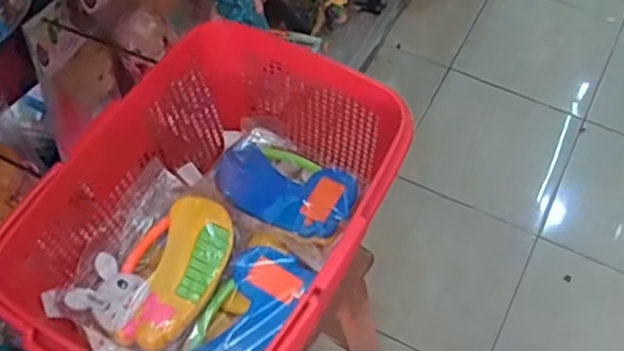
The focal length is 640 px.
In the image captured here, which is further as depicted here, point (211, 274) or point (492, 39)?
point (492, 39)

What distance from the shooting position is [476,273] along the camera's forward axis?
4.918 ft

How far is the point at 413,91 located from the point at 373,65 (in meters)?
0.13

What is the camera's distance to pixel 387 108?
25.99 inches

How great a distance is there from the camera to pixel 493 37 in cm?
201.1

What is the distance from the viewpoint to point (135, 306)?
66.6cm

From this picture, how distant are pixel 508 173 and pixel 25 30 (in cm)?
115.3

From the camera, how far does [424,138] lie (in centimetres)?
161.0

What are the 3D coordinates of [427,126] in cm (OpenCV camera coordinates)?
(29.3, -12.5, 162.0)

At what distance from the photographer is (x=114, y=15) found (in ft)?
3.21

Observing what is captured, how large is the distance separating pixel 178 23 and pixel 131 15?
0.09 metres

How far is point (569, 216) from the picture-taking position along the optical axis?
60.76 inches

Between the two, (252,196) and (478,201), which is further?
(478,201)

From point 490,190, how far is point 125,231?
1068mm

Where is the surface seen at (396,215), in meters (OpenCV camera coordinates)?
(0.205, 0.097, 1.541)

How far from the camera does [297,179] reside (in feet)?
2.67

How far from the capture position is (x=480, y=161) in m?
1.61

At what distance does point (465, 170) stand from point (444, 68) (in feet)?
1.21

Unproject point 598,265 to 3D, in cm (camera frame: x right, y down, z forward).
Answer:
(67.4, 21.2, 147.2)

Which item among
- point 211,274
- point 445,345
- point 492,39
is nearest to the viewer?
point 211,274

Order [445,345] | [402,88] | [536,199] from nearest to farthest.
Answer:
[445,345]
[536,199]
[402,88]

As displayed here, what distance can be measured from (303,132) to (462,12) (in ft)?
4.28

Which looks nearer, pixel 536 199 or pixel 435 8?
pixel 536 199
